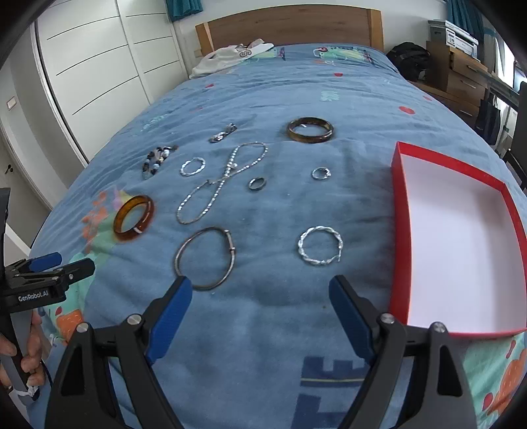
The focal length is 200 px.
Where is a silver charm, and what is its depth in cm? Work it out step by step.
Pixel: (306, 258)
Edges: (297, 245), (343, 245)
Span in pixels = 343 − 297 = 46 px
Physical span ≈ 4.0 cm
Distance from the camera = focal length × physical span / span in pixels = 200 × 4.0 / 46 = 17.4 cm
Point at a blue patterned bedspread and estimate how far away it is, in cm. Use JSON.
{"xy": [260, 353], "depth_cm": 12.7}
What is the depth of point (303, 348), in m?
0.124
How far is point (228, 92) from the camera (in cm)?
54.5
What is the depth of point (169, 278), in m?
0.182
